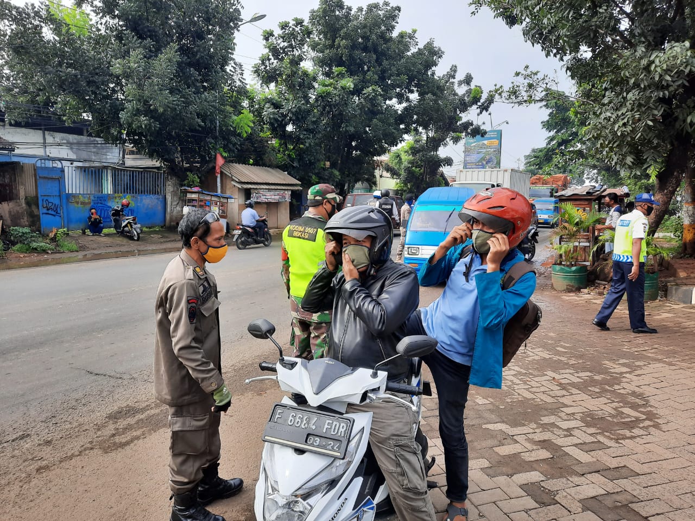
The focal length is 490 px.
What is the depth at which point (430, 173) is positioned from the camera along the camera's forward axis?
33.0 meters

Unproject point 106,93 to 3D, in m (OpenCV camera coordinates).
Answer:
(-8.14, -5.64, 16.56)

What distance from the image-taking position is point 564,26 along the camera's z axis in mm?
8531

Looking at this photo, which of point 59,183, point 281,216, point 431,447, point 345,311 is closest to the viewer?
point 345,311

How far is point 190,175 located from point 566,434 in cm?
1896

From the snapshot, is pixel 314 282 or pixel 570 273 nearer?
pixel 314 282

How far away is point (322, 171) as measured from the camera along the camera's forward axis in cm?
2506

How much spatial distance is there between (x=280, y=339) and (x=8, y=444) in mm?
2990

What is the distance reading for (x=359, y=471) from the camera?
200 centimetres

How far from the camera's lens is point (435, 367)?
262 centimetres

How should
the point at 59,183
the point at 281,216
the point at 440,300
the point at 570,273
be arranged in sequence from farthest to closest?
the point at 281,216, the point at 59,183, the point at 570,273, the point at 440,300

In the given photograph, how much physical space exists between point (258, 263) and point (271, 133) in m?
13.0

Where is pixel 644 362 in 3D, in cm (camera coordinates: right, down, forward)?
(320, 110, 527)

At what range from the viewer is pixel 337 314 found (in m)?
2.36

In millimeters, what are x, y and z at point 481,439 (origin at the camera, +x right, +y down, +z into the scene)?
(981, 1315, 3590)

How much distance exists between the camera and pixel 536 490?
2.96m

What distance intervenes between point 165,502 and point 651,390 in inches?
166

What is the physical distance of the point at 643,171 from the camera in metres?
8.25

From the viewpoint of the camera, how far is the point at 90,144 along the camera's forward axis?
87.7 feet

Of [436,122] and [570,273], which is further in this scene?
[436,122]

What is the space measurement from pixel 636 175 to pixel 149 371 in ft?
26.8

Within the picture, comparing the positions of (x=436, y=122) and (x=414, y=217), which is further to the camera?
(x=436, y=122)

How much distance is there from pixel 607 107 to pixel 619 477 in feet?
22.2
